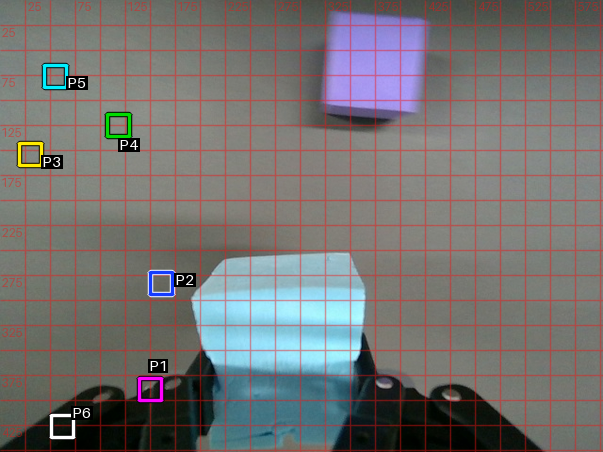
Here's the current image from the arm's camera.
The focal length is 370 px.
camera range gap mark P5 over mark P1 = 193 millimetres
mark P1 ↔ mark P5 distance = 311 millimetres
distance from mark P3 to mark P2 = 162 millimetres
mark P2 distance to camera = 342 millimetres
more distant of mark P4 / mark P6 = mark P4
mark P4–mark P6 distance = 278 millimetres
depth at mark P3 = 321 millimetres
